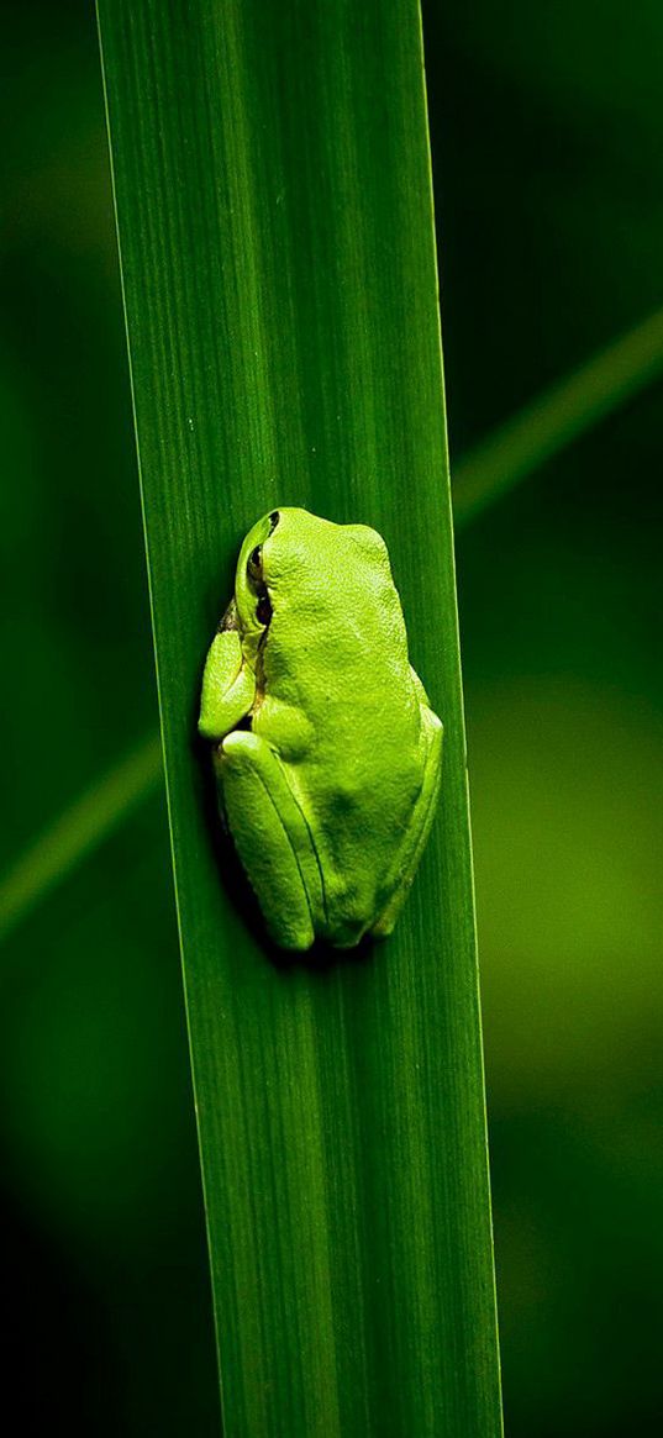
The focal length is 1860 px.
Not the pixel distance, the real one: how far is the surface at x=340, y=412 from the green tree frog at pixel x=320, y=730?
~2.5 centimeters
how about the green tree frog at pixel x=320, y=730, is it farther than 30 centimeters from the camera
No
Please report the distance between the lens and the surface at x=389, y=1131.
~14.4 centimeters
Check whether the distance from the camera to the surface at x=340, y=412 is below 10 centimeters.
No
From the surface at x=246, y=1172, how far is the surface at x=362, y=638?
~4.2 centimeters
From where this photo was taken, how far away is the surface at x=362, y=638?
~14.4 centimeters
